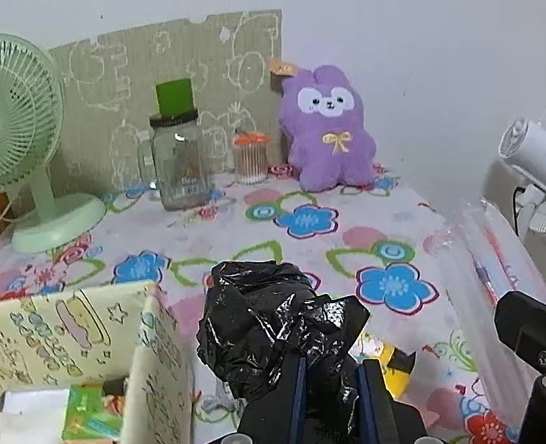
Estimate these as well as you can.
Find the depth of point (264, 62). (in inches) Reply in plain English.

About 25.6 in.

Is point (277, 64) at a shallower depth than point (42, 318)? Reply YES or NO.

NO

Estimate the distance between the camera and point (422, 173). (in inches) Reply in plain English.

30.8 in or so.

What depth would a depth sensor at the camera report for point (65, 371), in inches? Reply in plain English.

10.5 in.

